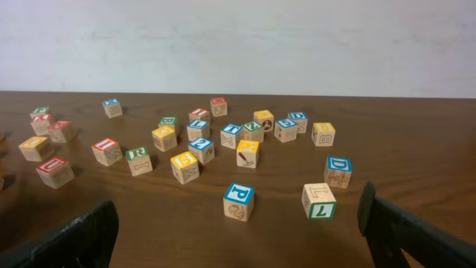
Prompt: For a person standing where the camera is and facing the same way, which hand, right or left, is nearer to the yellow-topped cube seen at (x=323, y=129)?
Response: Right

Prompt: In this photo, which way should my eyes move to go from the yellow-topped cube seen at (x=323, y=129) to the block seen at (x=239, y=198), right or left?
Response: Left

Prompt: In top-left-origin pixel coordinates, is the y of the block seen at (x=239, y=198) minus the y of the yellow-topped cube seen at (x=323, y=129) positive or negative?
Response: Positive

